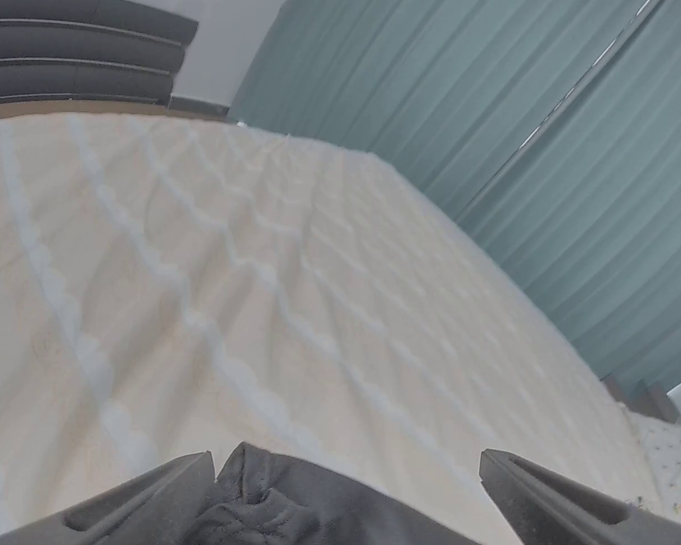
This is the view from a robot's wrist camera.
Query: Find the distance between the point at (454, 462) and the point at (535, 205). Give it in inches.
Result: 56.3
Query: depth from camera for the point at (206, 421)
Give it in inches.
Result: 5.1
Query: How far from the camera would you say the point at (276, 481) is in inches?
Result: 4.7
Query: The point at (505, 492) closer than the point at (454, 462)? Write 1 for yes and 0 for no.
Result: 1
